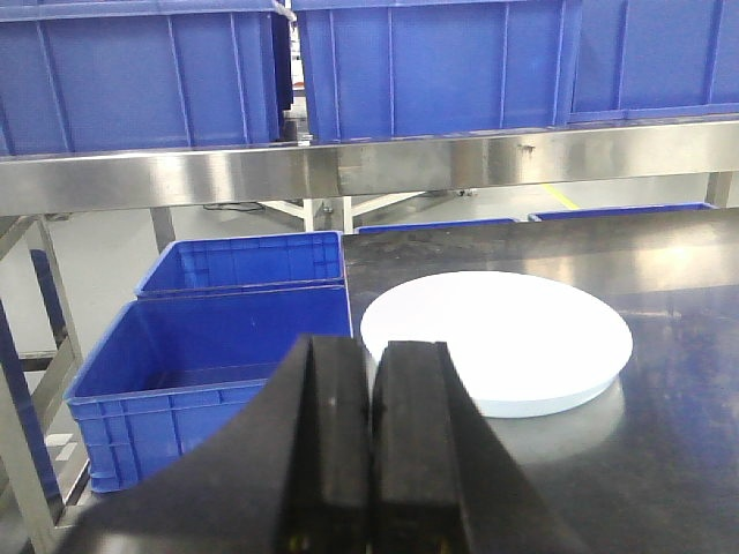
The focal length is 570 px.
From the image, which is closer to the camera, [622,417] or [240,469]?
[240,469]

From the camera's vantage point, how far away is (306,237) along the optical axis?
1.436 meters

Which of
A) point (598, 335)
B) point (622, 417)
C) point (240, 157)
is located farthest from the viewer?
point (240, 157)

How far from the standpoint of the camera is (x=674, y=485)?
284 mm

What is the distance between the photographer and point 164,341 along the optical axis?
1.128 meters

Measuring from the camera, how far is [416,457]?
0.265 ft

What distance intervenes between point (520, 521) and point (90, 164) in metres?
0.629

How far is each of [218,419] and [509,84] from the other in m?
0.597

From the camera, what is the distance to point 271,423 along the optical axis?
8.2 centimetres

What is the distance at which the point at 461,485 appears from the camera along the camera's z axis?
75 millimetres

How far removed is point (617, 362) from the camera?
1.136 ft

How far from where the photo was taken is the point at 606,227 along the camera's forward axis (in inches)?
24.30

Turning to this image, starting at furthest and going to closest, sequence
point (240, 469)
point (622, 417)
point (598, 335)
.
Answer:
point (598, 335) → point (622, 417) → point (240, 469)

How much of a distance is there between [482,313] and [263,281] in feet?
3.475

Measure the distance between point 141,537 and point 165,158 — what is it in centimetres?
59.5

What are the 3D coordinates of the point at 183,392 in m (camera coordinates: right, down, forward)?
(-0.241, 0.197, 0.805)

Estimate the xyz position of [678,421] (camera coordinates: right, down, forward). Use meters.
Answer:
(0.184, 0.096, 0.326)

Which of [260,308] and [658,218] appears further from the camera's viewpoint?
[260,308]

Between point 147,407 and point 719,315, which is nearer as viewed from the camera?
point 719,315

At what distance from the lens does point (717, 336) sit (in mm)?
407

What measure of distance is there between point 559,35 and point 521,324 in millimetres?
395

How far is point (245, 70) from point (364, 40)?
0.138m

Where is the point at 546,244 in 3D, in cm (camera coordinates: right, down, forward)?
(19.8, -0.9, 58.6)
